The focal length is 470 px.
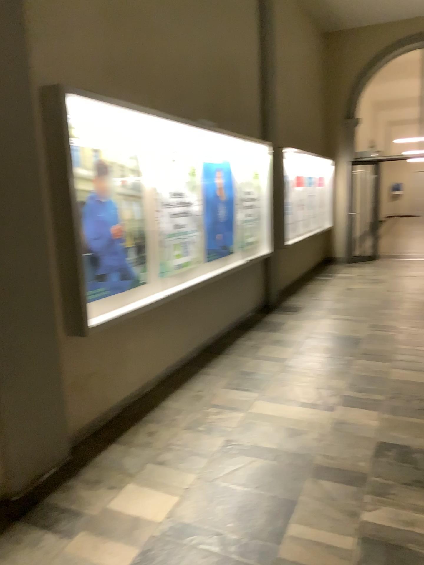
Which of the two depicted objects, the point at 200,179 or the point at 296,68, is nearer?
the point at 296,68

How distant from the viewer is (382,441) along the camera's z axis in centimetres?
292

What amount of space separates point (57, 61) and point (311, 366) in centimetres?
312

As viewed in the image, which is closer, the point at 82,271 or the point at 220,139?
the point at 82,271

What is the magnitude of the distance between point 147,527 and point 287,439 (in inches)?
43.7

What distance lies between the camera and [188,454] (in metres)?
2.87

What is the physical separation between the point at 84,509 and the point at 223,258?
3.05 m

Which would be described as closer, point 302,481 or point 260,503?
point 260,503

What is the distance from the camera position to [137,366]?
11.9ft

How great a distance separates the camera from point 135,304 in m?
3.50

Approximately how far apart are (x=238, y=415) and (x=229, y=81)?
3.47 meters

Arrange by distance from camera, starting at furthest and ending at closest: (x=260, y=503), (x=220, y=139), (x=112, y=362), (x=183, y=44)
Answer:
(x=220, y=139), (x=183, y=44), (x=112, y=362), (x=260, y=503)

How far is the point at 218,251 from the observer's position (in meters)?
4.89

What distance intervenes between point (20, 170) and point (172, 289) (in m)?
1.83

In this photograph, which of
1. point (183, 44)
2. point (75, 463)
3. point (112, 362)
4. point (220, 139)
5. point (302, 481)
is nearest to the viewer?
point (302, 481)

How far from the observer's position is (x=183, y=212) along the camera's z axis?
13.6ft

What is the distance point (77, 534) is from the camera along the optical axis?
222cm

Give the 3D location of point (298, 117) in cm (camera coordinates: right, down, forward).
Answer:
(45, -82, 242)

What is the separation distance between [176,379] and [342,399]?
1399mm

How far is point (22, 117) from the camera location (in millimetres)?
2416

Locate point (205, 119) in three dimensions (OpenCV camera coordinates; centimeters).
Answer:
(-5, -151, 450)

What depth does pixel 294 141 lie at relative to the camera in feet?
7.84

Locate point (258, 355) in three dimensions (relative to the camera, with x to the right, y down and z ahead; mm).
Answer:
(464, 776, 4594)
